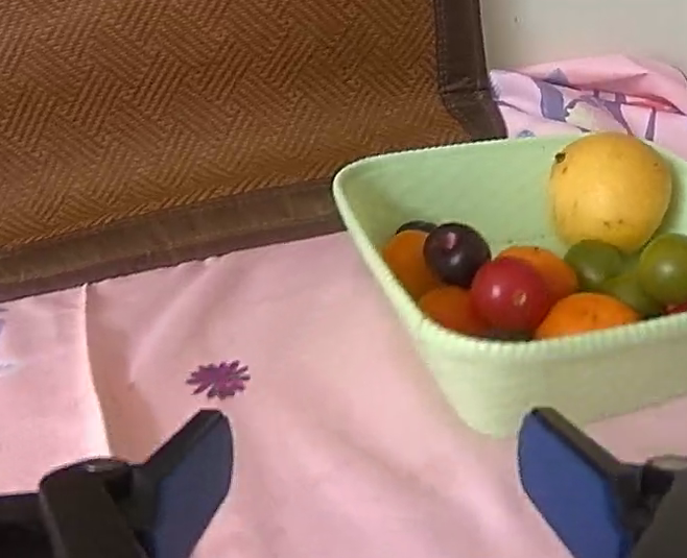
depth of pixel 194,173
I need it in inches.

18.3

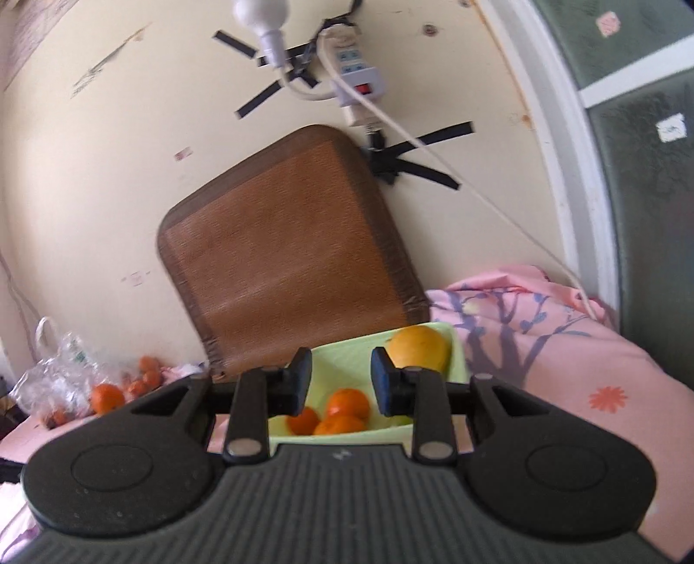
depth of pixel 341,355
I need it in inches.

13.9

